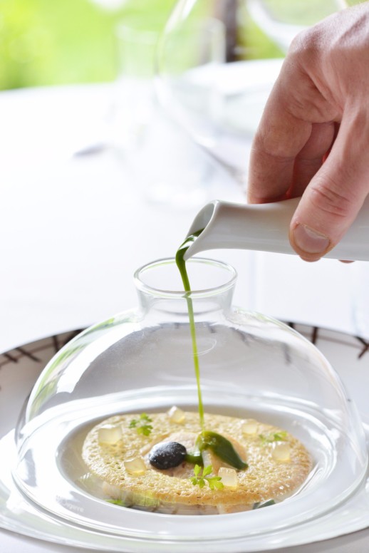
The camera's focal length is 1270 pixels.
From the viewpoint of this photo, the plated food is 57.3 centimeters away.
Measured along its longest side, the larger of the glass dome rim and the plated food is the plated food.
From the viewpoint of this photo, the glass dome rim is 56.2 centimeters away.
